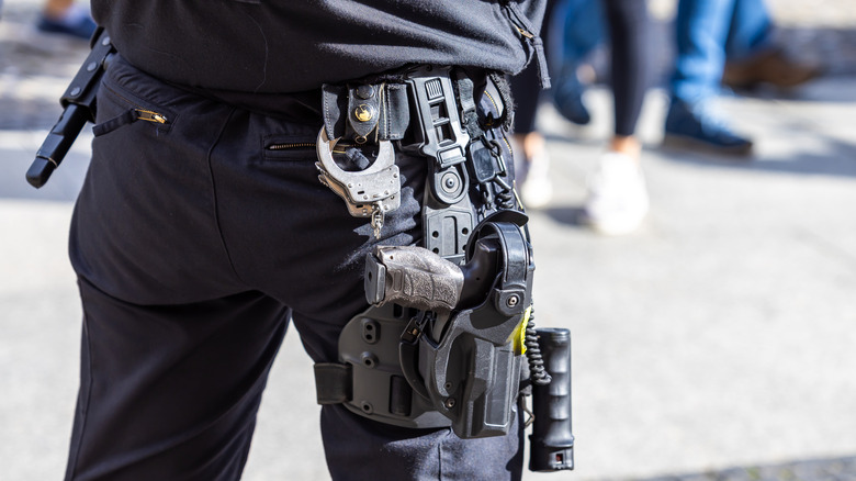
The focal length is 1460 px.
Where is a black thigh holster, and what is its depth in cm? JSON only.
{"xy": [443, 278], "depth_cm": 129.2}
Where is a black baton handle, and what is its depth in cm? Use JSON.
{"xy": [72, 111], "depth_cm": 155.2}
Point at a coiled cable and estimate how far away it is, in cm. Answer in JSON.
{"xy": [535, 354], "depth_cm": 140.3}
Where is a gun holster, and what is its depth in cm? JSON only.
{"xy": [440, 338], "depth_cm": 131.9}
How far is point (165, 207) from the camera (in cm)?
141.6
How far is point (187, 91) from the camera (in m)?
1.401
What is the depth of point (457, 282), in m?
1.298
